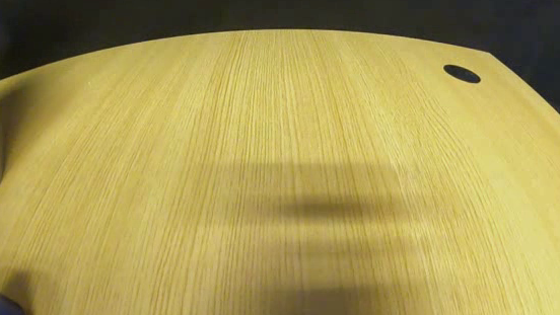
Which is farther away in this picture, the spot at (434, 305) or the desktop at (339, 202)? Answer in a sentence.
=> In this photo, of the spot at (434, 305) and the desktop at (339, 202), the more distant one is the desktop at (339, 202).
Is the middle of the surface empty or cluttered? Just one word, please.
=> Empty
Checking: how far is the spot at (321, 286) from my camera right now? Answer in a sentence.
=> The depth of the spot at (321, 286) is 18.1 centimetres.
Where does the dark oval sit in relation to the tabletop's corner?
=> The dark oval is on the tabletop, near its far right corner.
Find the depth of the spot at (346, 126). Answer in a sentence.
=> The spot at (346, 126) appears at a camera distance of 30.4 centimetres.
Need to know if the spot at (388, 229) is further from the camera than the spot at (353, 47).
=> No
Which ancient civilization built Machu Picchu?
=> The Inca
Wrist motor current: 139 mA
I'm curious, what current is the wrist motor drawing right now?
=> The wrist motor is drawing 139 mA.
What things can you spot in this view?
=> A wood-grain tabletop with a dark oval spot
